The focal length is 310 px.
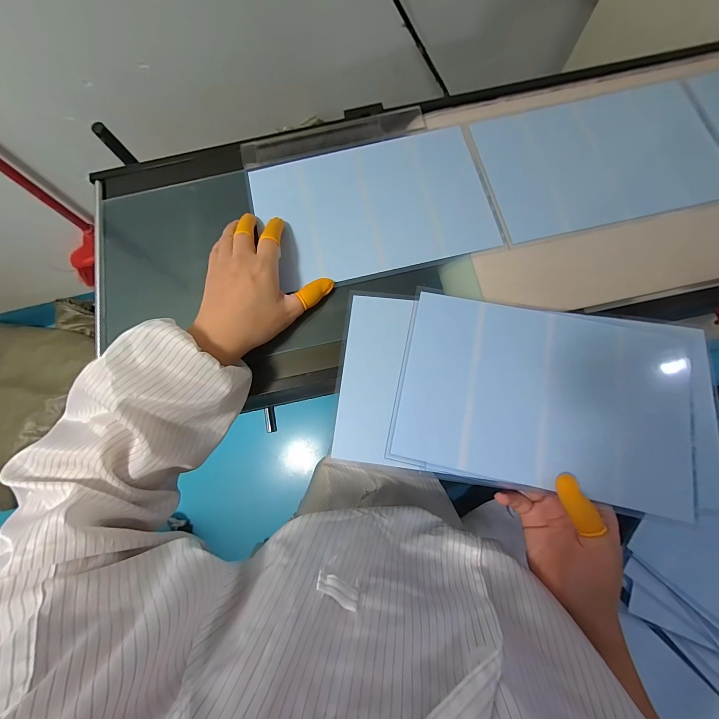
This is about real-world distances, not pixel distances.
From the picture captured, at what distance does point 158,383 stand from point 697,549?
868 mm

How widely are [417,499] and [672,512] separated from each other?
0.244 meters

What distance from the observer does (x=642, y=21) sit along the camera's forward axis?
1.746ft

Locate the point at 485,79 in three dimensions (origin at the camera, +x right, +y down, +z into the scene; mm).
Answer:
(324, -717, 802)

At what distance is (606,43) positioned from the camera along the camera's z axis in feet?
1.996

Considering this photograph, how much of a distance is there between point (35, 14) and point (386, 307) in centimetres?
70.6

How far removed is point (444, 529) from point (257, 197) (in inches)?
16.33

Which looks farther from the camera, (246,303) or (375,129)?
(375,129)

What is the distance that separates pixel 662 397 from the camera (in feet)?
0.966

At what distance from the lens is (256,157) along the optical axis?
1.262 feet

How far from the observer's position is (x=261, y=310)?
295 millimetres

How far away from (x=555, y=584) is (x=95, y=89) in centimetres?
97.2

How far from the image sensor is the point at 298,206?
1.226ft

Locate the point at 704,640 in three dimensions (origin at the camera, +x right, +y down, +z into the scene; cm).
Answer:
(58.7, 47.9, 53.3)

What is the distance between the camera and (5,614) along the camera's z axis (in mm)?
176

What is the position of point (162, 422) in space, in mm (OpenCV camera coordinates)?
(-167, 53, 265)

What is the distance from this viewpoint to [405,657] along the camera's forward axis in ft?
0.587

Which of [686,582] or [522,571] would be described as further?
[686,582]

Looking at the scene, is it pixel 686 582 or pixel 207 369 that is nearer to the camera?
pixel 207 369

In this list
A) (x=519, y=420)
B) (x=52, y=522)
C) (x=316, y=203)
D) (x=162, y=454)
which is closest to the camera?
(x=52, y=522)

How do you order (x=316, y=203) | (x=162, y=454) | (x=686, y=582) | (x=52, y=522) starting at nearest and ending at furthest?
(x=52, y=522)
(x=162, y=454)
(x=316, y=203)
(x=686, y=582)

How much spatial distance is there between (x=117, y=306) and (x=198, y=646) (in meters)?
0.346

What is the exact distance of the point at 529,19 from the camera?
27.06 inches
